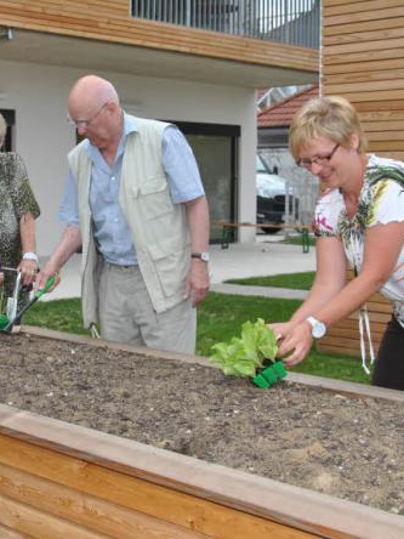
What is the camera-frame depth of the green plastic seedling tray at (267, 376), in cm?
342.8
